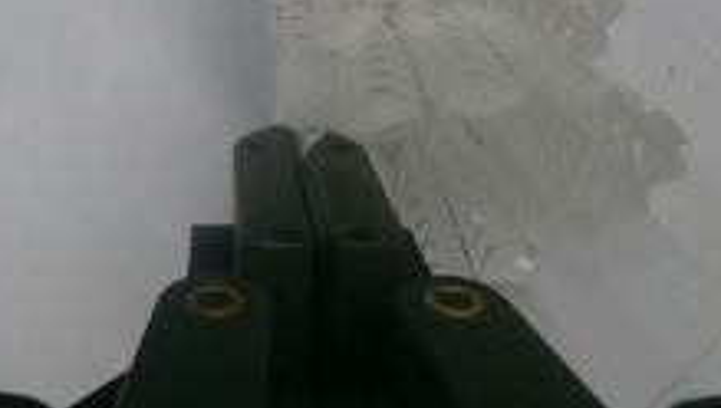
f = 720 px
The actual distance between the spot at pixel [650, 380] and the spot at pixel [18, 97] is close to 142 mm.
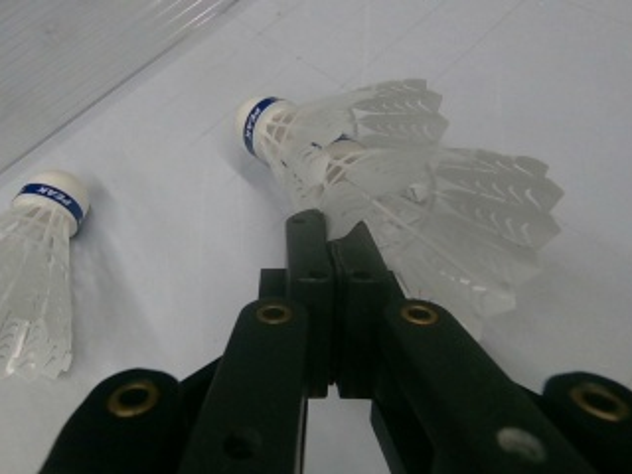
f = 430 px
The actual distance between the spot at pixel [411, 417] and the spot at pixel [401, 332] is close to 13 mm.
